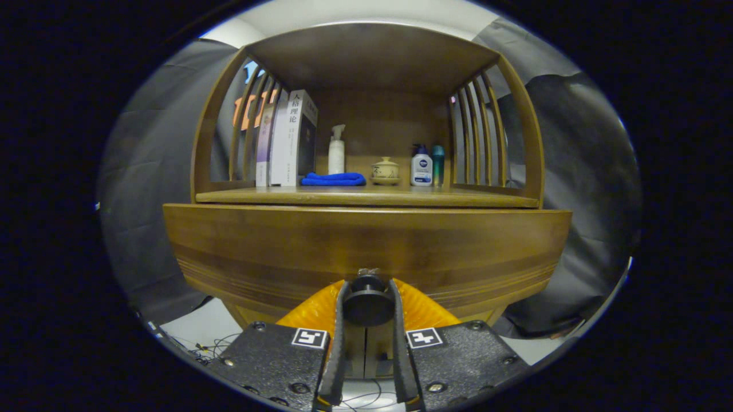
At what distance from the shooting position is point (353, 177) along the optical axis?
15.52 inches

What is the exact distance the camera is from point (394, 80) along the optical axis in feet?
1.331

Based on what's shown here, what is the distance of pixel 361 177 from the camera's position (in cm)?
40.1

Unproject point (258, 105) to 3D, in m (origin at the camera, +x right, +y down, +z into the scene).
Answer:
(-0.265, -0.279, 0.298)

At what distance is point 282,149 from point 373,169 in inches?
9.28

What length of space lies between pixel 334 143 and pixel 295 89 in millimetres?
280

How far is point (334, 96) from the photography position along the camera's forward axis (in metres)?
0.473

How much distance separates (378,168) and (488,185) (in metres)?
0.273

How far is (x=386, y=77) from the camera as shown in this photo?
0.392 meters

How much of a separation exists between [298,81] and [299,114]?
8.31 inches

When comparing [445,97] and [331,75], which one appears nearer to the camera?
[331,75]

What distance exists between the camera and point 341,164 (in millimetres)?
481

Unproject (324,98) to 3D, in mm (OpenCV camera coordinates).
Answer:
(-152, -408, 472)

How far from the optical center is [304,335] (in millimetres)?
58

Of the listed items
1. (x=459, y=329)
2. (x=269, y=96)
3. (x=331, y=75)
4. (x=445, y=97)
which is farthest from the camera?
(x=445, y=97)

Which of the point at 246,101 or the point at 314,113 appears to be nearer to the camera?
the point at 246,101

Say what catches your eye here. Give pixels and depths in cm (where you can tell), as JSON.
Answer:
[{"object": "countertop", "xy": [366, 196]}, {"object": "small lidded ceramic jar", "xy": [385, 170], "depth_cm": 45.5}, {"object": "white lotion bottle", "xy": [421, 167], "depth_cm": 49.3}, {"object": "white pump bottle", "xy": [336, 151], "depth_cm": 47.1}, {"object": "dark round knob", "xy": [367, 300]}, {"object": "folded blue cloth", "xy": [333, 179], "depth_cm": 39.0}]

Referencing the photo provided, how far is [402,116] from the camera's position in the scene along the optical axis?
49.5cm
